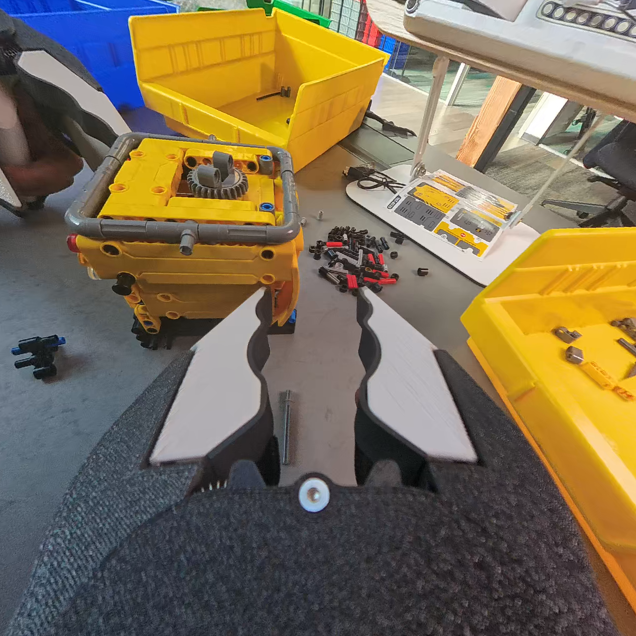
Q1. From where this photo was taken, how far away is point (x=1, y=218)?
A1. Approx. 239 mm

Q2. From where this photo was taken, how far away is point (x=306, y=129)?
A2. Approx. 318 mm

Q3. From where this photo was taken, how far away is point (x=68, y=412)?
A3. Approx. 158 mm

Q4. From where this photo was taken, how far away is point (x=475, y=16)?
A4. Approx. 202 mm

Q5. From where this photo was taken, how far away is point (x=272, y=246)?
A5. Approx. 127 mm

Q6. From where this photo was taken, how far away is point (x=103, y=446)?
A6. Approx. 64 mm

